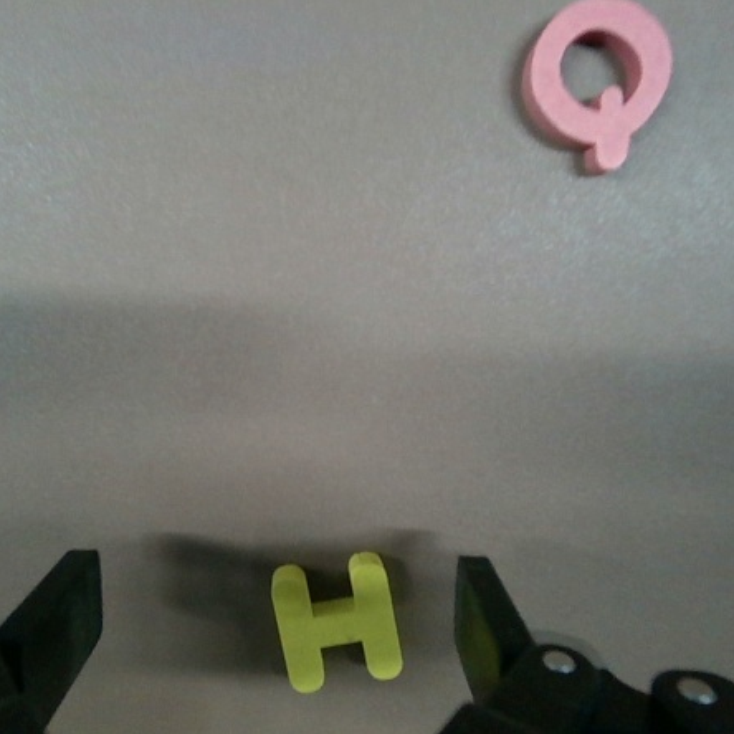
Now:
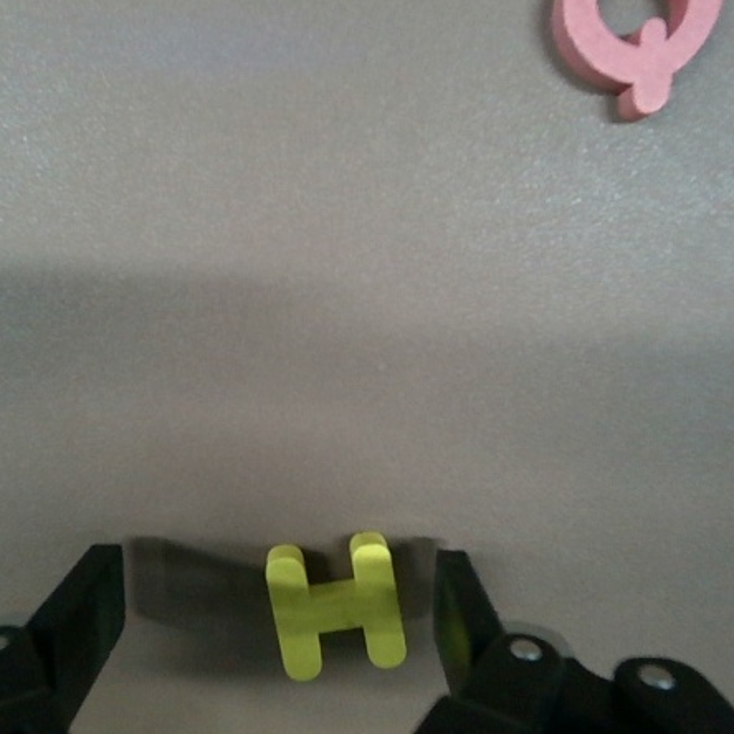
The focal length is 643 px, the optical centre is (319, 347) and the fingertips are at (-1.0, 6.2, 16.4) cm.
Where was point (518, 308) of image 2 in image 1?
[498, 344]
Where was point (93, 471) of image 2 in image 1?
[96, 489]
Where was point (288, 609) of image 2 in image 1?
[291, 625]
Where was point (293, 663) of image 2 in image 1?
[297, 676]
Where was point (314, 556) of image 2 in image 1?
[316, 575]
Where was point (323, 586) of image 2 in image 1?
[324, 603]
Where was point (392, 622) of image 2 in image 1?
[389, 638]
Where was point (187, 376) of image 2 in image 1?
[195, 409]
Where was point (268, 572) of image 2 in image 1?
[273, 591]
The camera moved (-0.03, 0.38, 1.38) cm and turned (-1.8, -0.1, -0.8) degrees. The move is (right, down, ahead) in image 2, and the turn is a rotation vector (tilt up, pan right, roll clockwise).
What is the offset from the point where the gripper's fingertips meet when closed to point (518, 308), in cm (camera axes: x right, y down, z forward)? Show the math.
Same point in image 1: (498, 344)
Lens distortion: small
With the camera's turn undone = (498, 344) rotated by (1.8, 0.1, 0.8) degrees = (499, 326)
Parallax in x = 499 - 518 = -19 px
Pixels from centre = 499 - 319 = 180 px
Depth = (focal length * move right - pixels from centre * move ahead) / parallax = (643 * (-0.03) - 180 * 1.38) / (-19) = (-19.29 - 248.4) / (-19) = -267.69 / (-19) = 14.1 cm
Right of the camera = (x - centre x) * depth / focal length = (518 - 319) * 14.1 / 643 = 4.4 cm
Down from the camera = (y - centre y) * depth / focal length = (308 - 347) * 14.1 / 643 = -0.9 cm
Offset = (right, down, depth) - fingertips = (4.4, -0.9, 14.1) - (-1.0, 6.2, 16.4) = (5.4, -7.1, -2.3) cm
Between the fingers? no
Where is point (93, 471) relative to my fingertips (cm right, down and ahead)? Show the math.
Same point in image 1: (96, 489)
Lens distortion: small
With the camera's turn undone = (96, 489) rotated by (1.8, 0.1, 0.8) degrees = (97, 465)
Parallax in y = 465 - 471 = -6 px, too small to triangulate
Depth by eye ≈ 15.2 cm
Right of the camera = (x - centre x) * depth / focal length = (93 - 319) * 15.2 / 643 = -5.3 cm
Down from the camera = (y - centre y) * depth / focal length = (471 - 347) * 15.2 / 643 = 2.9 cm
Offset = (right, down, depth) - fingertips = (-5.3, 2.9, 15.2) - (-1.0, 6.2, 16.4) = (-4.3, -3.3, -1.2) cm
Between the fingers? no
